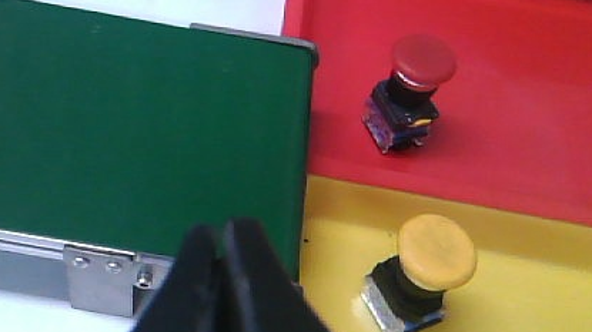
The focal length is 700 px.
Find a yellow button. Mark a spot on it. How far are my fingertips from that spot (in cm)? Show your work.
Where the fingertips would meet: pixel (236, 278), depth ≈ 11.7 cm
Yellow button: pixel (437, 251), depth ≈ 33.6 cm
Forward = object depth - fingertip depth = 33.6 - 11.7 = 21.9 cm
Right of the fingertips ≈ 10.1 cm
Down from the fingertips ≈ 4.7 cm
Total distance = √(forward² + right² + down²) = √(21.9² + 10.1² + 4.7²) = 24.6 cm
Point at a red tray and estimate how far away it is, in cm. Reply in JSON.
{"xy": [557, 127], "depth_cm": 48.9}
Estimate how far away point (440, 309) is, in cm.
36.3
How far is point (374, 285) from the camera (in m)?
0.377
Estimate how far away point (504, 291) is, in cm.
40.7
